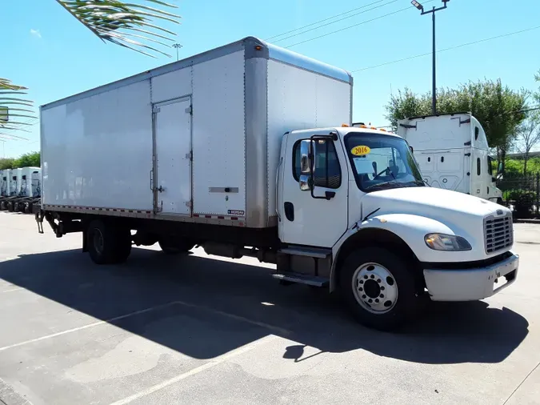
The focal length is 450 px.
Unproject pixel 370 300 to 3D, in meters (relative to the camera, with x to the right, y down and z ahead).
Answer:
(1.21, 1.18, 5.36)

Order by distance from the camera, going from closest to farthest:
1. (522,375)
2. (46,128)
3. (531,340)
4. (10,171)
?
(522,375) → (531,340) → (46,128) → (10,171)

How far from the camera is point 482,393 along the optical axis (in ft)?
12.3

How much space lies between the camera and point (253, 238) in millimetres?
6852

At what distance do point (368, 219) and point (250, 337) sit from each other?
1975 millimetres

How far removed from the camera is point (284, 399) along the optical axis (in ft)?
12.1

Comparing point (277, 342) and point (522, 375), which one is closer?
point (522, 375)

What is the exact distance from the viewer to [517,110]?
2836cm

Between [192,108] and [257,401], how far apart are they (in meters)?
4.87

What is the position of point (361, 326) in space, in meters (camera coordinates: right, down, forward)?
(1.12, 1.53, 5.48)

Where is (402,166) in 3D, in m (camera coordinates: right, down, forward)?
(1.87, -0.51, 6.29)

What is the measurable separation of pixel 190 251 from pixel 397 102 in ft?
77.9

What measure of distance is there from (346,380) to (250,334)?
1.54 meters

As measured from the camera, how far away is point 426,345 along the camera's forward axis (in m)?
4.85

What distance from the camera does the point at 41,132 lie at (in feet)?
37.5

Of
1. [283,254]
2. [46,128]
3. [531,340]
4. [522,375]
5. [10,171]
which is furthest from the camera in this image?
[10,171]

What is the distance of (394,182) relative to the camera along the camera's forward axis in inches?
234

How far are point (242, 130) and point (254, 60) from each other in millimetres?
969

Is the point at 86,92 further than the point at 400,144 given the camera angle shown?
Yes

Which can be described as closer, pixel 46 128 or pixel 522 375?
pixel 522 375

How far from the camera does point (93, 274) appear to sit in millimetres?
8906

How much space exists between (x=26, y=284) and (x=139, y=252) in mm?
3904

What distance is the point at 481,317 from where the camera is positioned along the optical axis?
5.76 m
